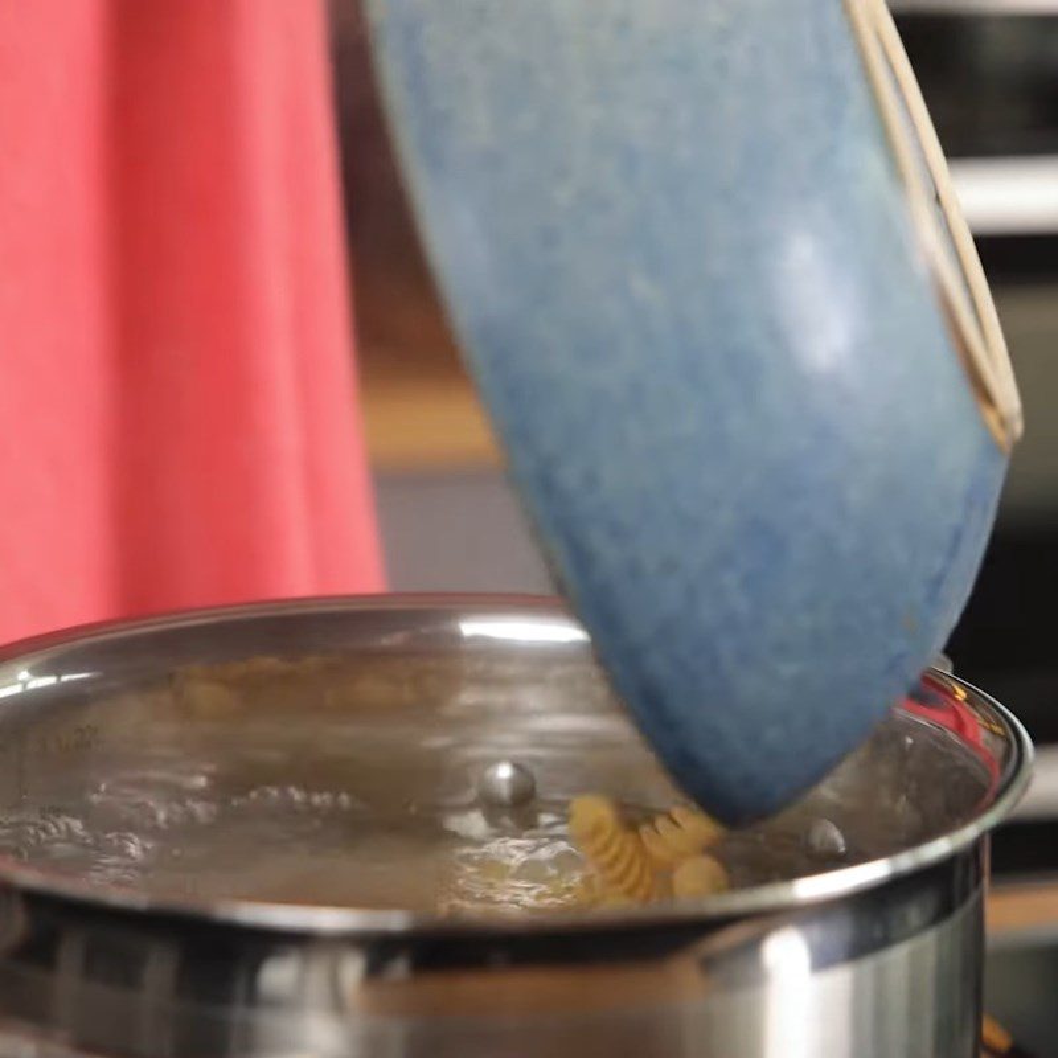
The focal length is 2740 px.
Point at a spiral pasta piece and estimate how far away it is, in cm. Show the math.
Position in the image: (611, 848)
Endpoints: (577, 798), (646, 901)
Size in pixels = sqrt((646 - 577)^2 + (901 - 798)^2) = 124 px
Real size: about 3.0 cm
Depth = focal length * real size / size in pixels = 2740 * 3.0 / 124 = 66.3 cm
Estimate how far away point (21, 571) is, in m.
0.876
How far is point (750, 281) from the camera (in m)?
0.535
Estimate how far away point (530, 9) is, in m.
0.541
